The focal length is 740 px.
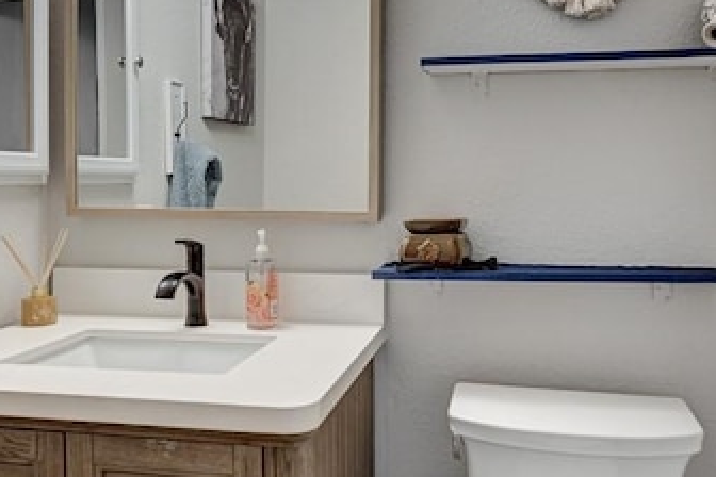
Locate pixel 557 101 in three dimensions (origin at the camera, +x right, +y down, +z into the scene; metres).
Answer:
(0.45, -0.31, 1.65)

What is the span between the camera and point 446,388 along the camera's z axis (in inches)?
69.3

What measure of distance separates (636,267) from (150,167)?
46.0 inches

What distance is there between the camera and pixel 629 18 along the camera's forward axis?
63.0 inches

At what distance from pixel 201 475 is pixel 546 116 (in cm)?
104

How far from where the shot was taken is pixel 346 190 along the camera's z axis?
1.73m

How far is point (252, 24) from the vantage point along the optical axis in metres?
1.73

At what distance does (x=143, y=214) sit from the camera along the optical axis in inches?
73.0

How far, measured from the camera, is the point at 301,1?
1701 mm

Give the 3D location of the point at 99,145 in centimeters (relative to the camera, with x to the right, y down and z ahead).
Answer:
(-65, -24, 185)

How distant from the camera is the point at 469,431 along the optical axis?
4.81 feet

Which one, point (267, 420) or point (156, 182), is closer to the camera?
point (267, 420)

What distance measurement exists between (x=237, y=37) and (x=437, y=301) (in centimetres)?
78

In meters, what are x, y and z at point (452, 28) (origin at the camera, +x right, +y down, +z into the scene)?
(0.22, -0.49, 1.68)

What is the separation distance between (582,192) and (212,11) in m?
0.96

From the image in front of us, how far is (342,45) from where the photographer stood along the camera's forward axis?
1.70 meters

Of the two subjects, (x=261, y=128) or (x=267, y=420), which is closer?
(x=267, y=420)

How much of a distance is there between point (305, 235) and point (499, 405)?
0.60 meters

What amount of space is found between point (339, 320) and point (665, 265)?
74cm

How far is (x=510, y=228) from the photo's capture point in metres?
1.70
